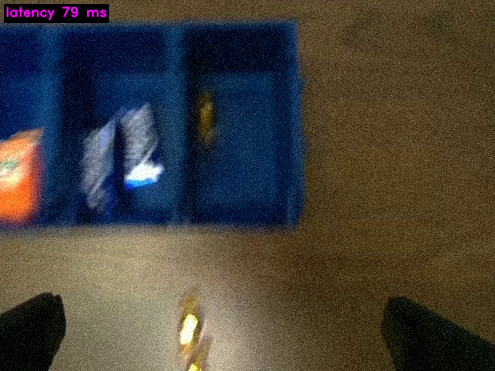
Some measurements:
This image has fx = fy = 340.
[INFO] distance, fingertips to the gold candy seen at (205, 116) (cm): 26.7
